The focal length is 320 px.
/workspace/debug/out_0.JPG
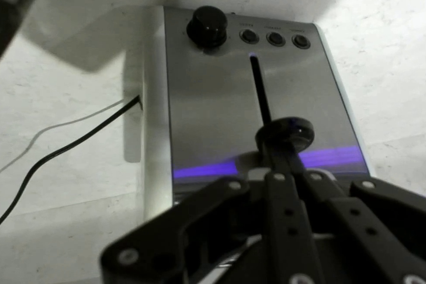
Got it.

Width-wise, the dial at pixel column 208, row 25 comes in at 1.1 inches.
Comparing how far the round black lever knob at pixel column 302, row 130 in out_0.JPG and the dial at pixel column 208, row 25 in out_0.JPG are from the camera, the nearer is the round black lever knob.
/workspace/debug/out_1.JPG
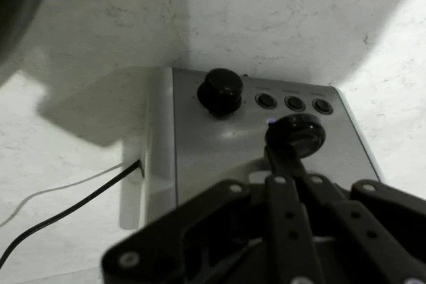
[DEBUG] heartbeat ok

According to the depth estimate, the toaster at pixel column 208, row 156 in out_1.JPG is 7.3 inches from the camera.
